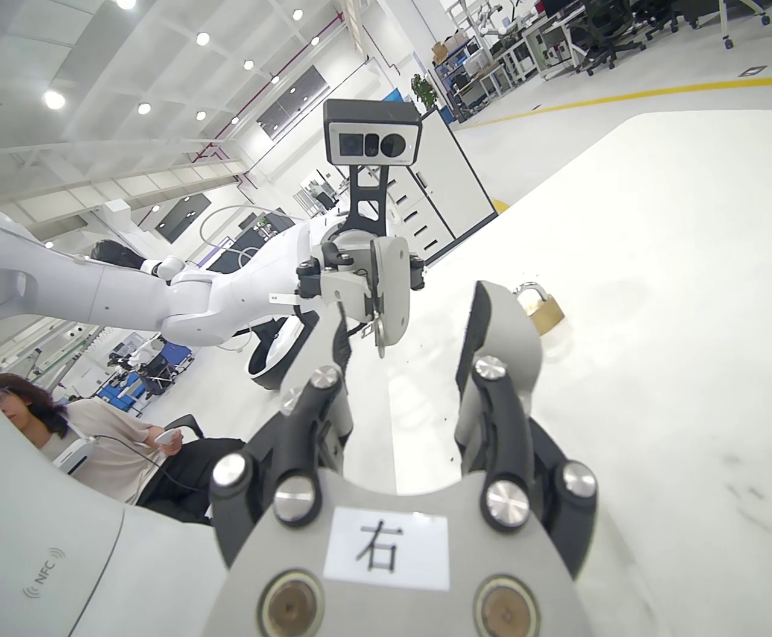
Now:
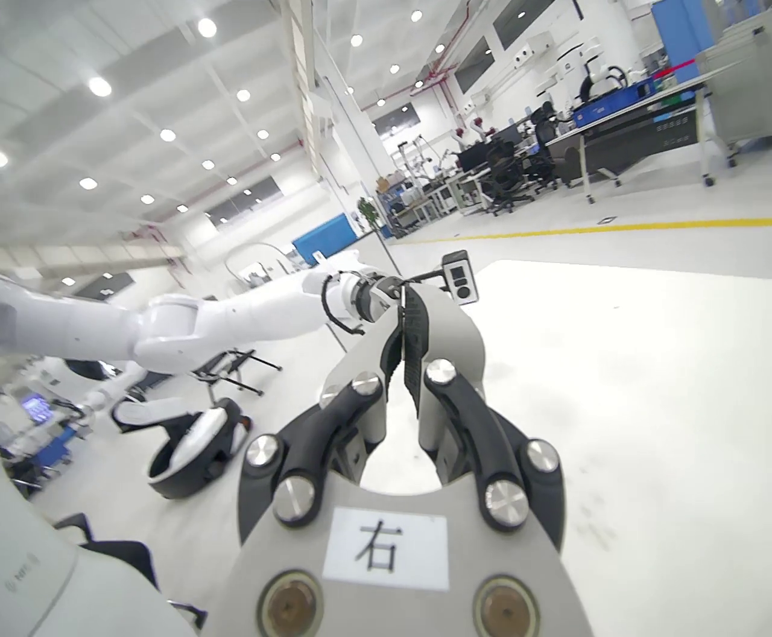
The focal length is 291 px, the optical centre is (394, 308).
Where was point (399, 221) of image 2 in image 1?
[462, 99]
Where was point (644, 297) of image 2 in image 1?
out of view
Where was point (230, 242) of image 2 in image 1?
[286, 150]
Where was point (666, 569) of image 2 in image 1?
out of view
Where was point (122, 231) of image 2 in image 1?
[187, 153]
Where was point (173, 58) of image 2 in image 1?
out of view
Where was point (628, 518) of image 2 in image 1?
out of view
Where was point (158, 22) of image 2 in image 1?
out of view
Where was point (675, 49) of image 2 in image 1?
out of view
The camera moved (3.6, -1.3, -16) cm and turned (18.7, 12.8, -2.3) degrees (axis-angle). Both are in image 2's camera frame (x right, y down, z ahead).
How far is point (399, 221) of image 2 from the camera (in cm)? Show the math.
In image 1: (462, 99)
Lens distortion: small
Without the rotation = (462, 99) rotated by (-18.7, -12.8, 2.3) degrees = (395, 224)
Disparity in x = 395 − 399 = -4 px, too small to triangulate
Estimated depth ≈ 651.6 cm
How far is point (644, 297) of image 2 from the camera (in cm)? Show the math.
In image 1: out of view, so can't triangulate
Estimated depth ≈ 39.4 cm
